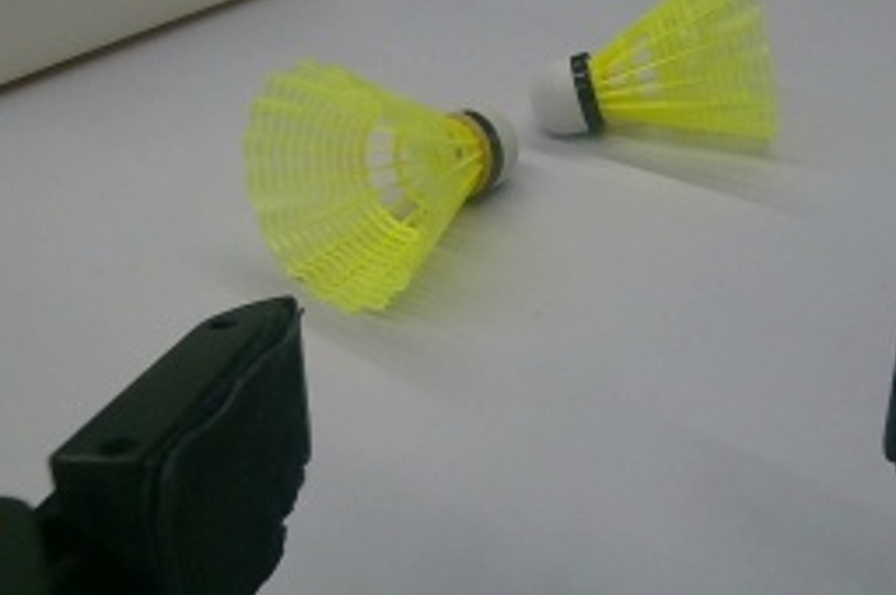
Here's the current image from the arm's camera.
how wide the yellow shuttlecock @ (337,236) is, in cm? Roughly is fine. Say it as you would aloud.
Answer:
six centimetres
